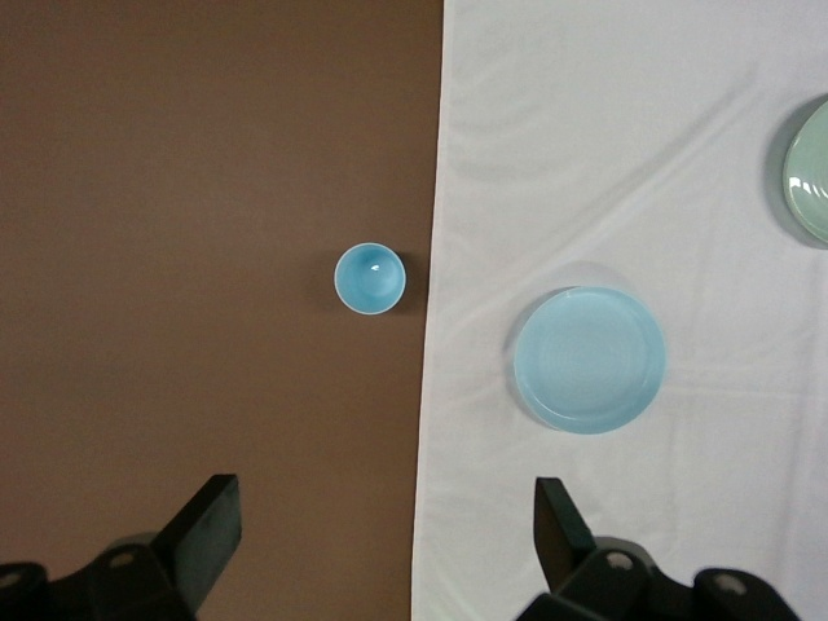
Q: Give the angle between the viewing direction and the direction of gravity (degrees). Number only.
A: 6
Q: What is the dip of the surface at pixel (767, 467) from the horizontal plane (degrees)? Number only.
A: 0
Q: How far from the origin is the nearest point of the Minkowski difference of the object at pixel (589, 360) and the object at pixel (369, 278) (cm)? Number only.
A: 15.3
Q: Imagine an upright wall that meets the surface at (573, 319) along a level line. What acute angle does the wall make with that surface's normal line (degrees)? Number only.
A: 1
